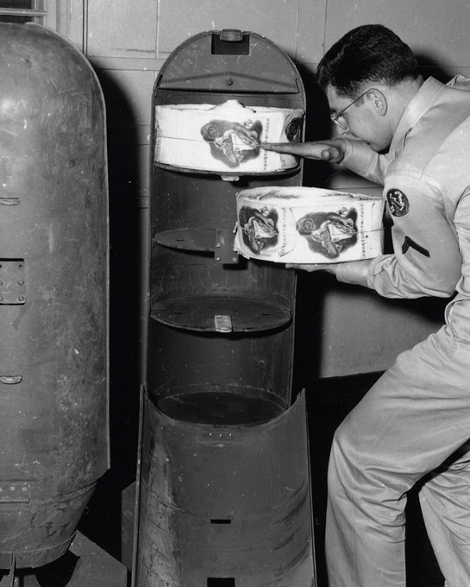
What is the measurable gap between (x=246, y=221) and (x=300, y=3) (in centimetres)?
198

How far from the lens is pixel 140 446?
9.32 ft

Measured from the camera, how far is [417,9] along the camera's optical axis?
4755 millimetres

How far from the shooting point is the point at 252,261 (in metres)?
3.33

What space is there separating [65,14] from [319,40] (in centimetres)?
117

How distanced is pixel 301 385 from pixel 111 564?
2216 mm

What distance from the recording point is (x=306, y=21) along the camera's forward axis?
444cm

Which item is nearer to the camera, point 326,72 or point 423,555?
point 326,72

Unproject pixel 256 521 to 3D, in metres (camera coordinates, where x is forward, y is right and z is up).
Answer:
(2.76, 0.06, -0.63)

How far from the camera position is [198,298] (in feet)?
10.8

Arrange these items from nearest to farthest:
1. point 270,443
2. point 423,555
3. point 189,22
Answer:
point 270,443 < point 423,555 < point 189,22

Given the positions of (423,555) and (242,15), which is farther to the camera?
(242,15)

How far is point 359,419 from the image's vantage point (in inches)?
106

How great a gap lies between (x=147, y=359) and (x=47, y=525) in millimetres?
836

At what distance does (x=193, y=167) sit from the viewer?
281cm

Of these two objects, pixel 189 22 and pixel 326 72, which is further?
pixel 189 22

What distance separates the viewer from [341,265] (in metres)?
2.76

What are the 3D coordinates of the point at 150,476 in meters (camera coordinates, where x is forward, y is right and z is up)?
(2.88, -0.24, -0.52)

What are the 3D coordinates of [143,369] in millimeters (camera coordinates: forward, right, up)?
(4375, -397, -332)

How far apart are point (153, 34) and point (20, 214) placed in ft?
6.19

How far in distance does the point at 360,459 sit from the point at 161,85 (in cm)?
129

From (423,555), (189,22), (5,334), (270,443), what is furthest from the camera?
(189,22)

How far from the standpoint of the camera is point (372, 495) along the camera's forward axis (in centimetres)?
267
